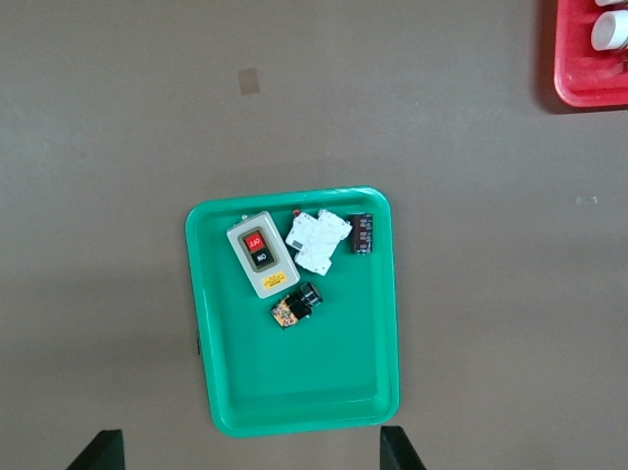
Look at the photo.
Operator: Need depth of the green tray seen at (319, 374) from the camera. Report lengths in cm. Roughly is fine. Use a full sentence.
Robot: The green tray seen at (319, 374) has a depth from the camera of 62 cm.
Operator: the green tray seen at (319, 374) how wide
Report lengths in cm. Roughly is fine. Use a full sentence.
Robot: Width-wise, the green tray seen at (319, 374) comes in at 26 cm.
